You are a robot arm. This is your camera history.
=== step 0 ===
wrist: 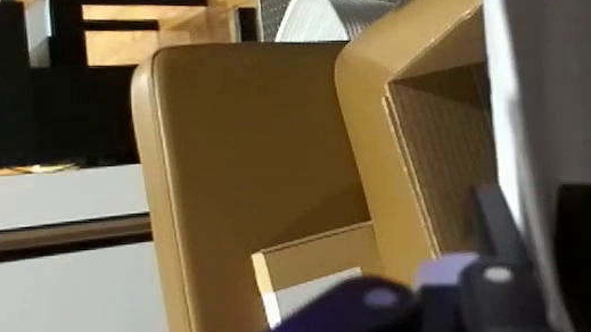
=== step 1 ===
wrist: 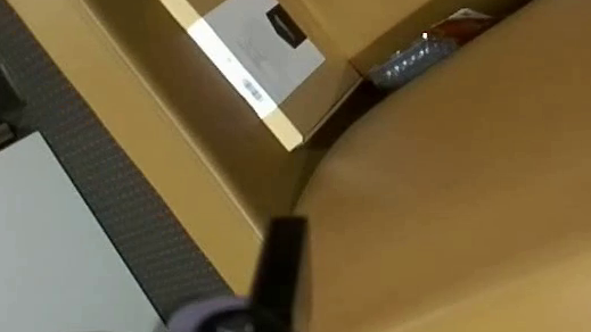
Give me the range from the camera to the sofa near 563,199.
In this image, the depth of the sofa near 563,199 is roughly 21.5 inches.

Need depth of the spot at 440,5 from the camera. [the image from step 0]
The estimated depth of the spot at 440,5 from the camera is 35.0 inches.

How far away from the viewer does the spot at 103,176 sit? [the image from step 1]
The scene depth at the spot at 103,176 is 84.2 inches.

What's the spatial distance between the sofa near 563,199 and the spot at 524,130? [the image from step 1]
The direct distance between the sofa near 563,199 and the spot at 524,130 works out to 4.0 inches.

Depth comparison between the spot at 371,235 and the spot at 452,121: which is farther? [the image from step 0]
Depth comparison of the spot at 371,235 and the spot at 452,121: the farther is the spot at 371,235.

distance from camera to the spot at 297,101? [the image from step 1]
The spot at 297,101 appears at a camera distance of 38.3 inches.

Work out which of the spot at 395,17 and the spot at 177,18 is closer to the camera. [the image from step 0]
The spot at 395,17 and the spot at 177,18 differ in depth, and the closer of them is the spot at 395,17.

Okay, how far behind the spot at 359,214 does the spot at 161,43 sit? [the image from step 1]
Taking the spot at 359,214 as the reference, the spot at 161,43 is farther away by 6.0 inches.

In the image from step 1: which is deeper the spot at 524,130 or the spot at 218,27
Ranking the spot at 524,130 and the spot at 218,27 by depth, the farther comes out as the spot at 218,27.

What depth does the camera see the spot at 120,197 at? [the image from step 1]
From the lens, the spot at 120,197 is about 84.4 inches away.

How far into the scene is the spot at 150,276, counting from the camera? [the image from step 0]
The camera is separated from the spot at 150,276 by 88.8 inches.

